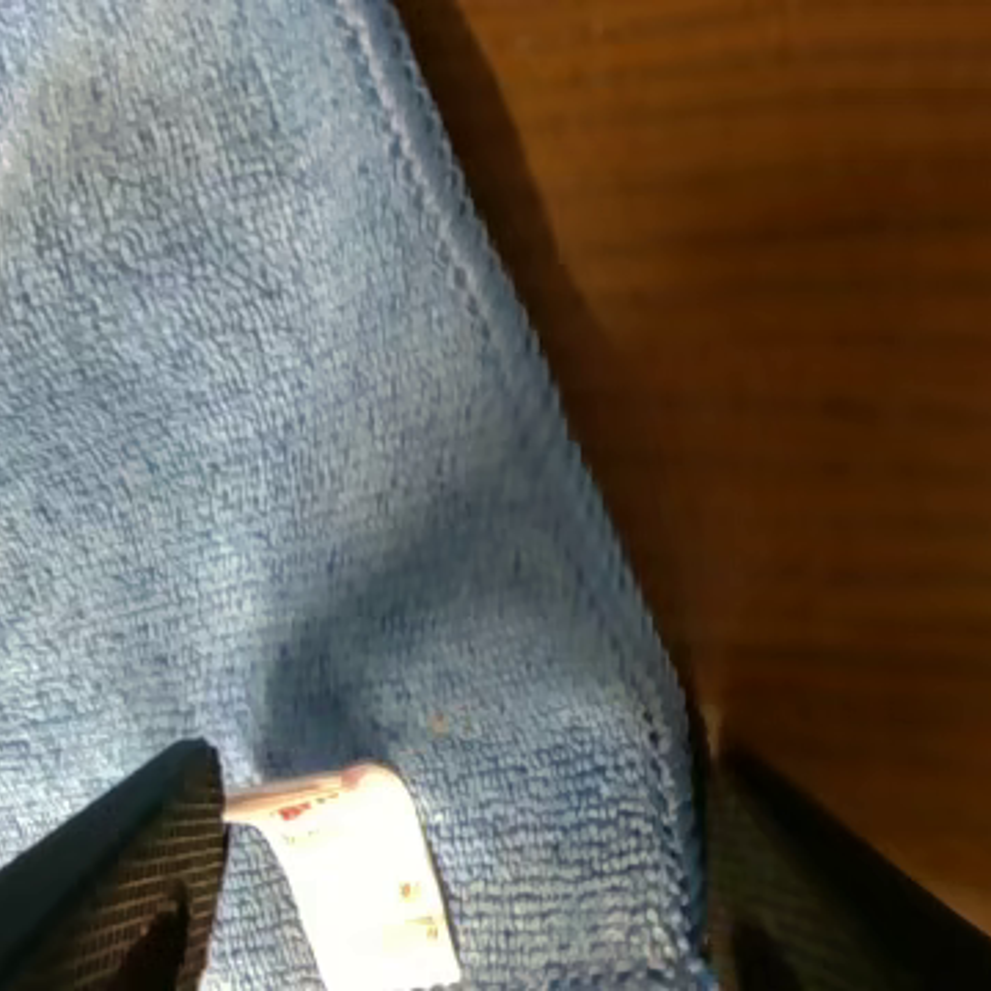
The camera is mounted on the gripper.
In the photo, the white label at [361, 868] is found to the left of the gripper.
